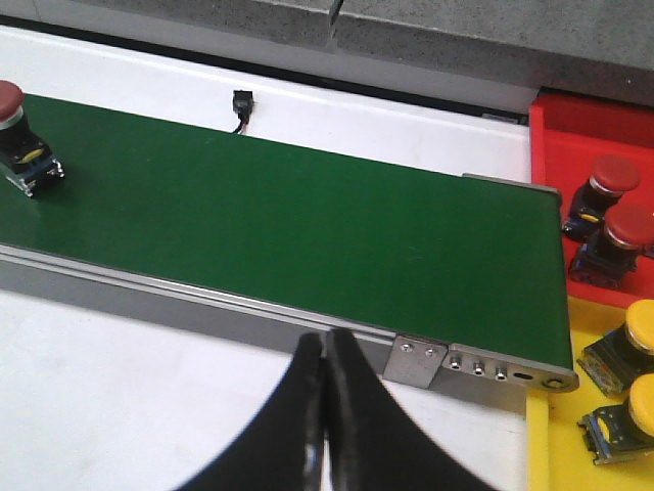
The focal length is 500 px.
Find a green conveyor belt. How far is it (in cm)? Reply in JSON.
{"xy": [401, 250], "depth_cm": 35.5}
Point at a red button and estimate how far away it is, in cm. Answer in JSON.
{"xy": [616, 173], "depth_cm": 40.2}
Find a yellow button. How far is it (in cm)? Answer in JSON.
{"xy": [641, 396], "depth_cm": 29.3}
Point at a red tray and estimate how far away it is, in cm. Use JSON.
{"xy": [575, 130], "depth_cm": 54.0}
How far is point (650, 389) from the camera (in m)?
0.294
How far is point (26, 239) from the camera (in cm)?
34.7
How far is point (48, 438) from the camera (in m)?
0.336
